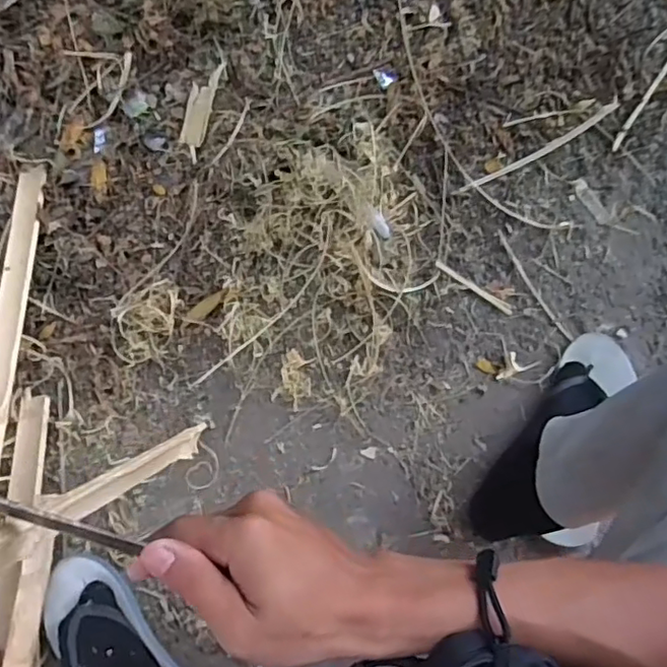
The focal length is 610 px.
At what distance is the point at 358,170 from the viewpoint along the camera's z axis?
2.444ft

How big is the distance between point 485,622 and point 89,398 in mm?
586

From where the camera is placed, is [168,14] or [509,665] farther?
[168,14]

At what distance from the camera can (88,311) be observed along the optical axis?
77.0 centimetres

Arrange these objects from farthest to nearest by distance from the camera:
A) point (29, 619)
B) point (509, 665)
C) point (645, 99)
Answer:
point (645, 99), point (29, 619), point (509, 665)

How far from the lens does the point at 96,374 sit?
762mm

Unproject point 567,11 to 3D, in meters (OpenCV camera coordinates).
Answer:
(0.325, -0.448, 0.833)

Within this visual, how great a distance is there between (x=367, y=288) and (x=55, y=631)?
0.534 m

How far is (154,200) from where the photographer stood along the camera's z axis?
757 millimetres

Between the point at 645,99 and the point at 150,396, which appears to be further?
the point at 645,99

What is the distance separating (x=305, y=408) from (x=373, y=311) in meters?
0.151

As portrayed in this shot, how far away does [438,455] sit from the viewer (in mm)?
753

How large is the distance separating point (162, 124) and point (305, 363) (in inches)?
14.01

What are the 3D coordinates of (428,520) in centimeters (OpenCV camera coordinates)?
(11.3, 22.2, 72.8)

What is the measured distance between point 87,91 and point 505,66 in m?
0.550

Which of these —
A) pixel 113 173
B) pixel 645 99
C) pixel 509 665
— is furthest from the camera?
pixel 645 99

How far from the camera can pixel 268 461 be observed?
754 mm

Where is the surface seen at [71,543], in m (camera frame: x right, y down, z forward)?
(-0.313, 0.251, 0.728)

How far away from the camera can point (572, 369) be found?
753 mm

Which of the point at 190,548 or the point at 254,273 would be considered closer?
the point at 190,548

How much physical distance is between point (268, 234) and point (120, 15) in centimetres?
32.8

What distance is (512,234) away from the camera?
0.821 metres

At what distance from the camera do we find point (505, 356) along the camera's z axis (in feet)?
2.561
